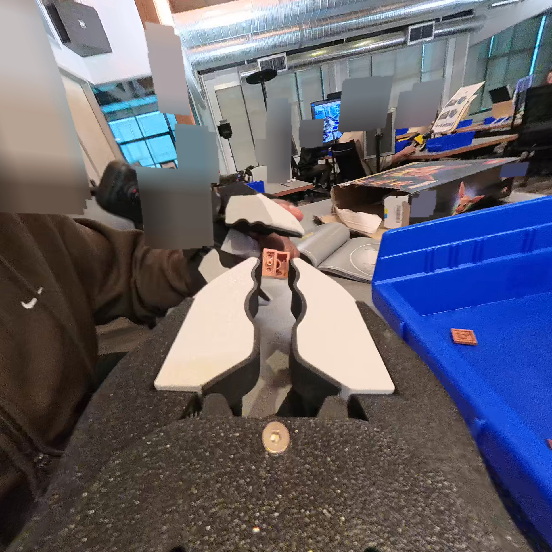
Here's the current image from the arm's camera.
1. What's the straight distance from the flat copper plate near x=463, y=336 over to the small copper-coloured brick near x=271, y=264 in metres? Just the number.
0.203
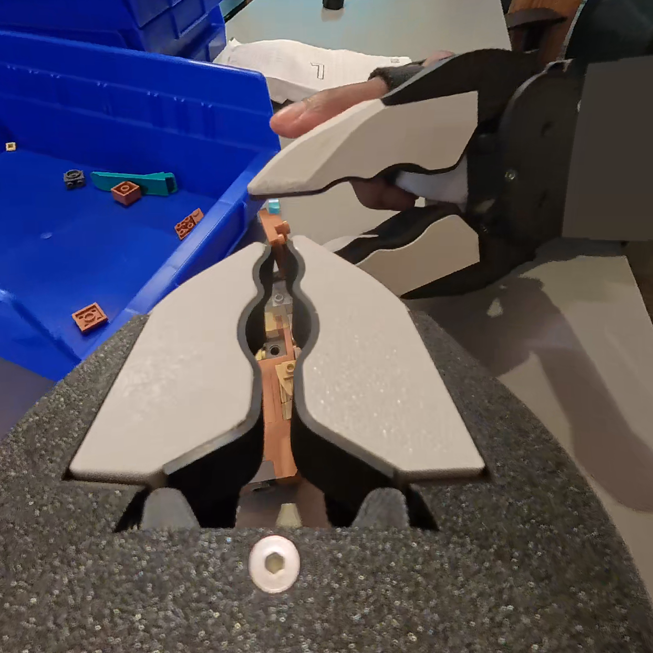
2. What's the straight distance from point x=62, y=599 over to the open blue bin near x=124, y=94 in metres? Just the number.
0.342
